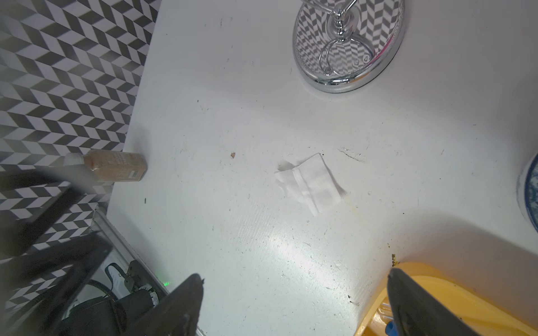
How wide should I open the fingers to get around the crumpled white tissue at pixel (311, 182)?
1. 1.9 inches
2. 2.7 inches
2
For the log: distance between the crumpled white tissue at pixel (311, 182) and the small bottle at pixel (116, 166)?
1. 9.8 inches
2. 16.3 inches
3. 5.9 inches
2
